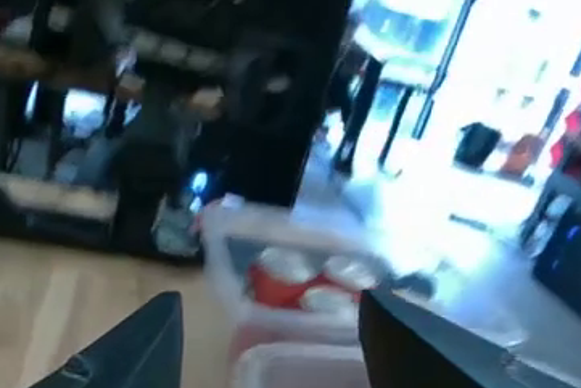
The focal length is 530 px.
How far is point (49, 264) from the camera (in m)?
0.61
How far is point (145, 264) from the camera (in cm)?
66.3
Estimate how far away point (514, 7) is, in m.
4.18
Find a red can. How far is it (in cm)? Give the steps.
Location: (282, 272)
Edges: (254, 261), (302, 292)
Apparent size = √((302 − 254)² + (292 − 261)²) = 57 px
True size ≈ 5.1 cm
Distance = focal length × true size ÷ apparent size = 530 × 5.1 ÷ 57 = 47.4 cm
